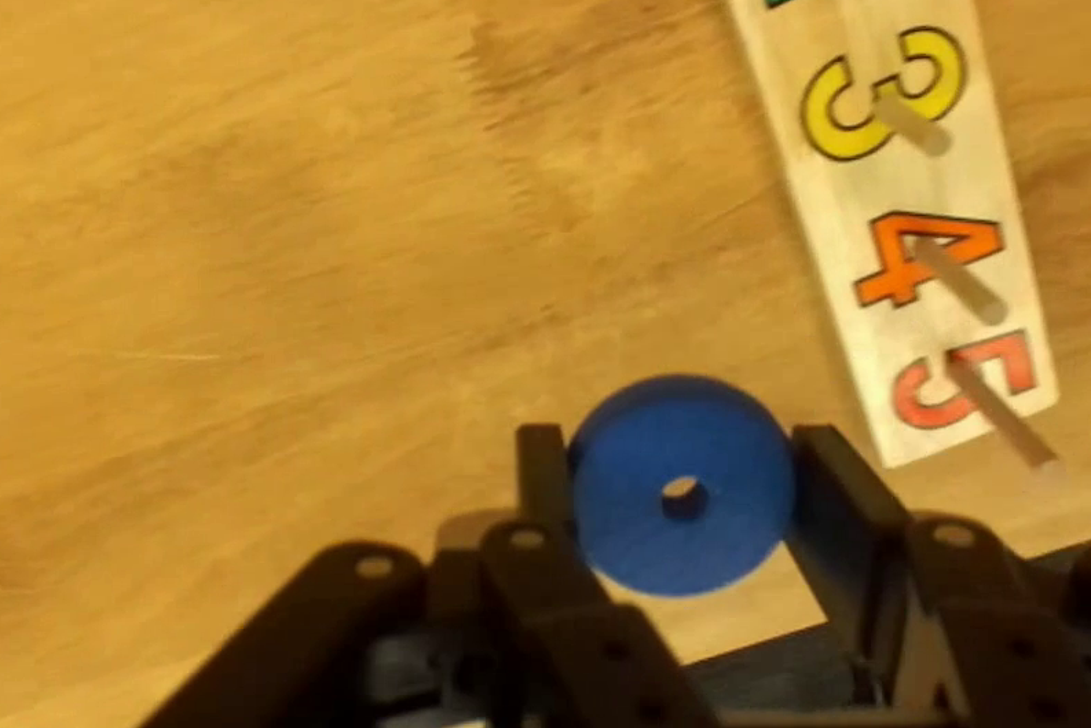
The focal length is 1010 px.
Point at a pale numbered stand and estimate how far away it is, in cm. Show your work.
Location: (901, 191)
Opposite edges: (784, 177), (997, 105)
Apparent size = sqrt((997 - 784)^2 + (177 - 105)^2) = 225 px
Actual size ≈ 5.4 cm
Distance from the camera = focal length * actual size / apparent size = 1010 * 5.4 / 225 = 24.2 cm
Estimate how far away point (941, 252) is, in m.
0.263
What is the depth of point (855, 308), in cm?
27.2
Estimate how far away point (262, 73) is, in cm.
24.8
